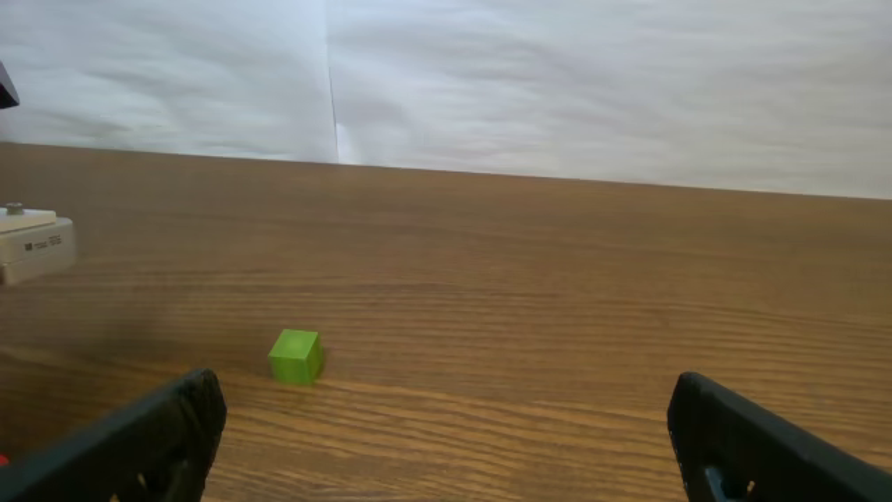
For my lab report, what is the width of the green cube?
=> Somewhere near 3.6 cm.
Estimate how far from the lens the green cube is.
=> Somewhere near 30.8 cm.
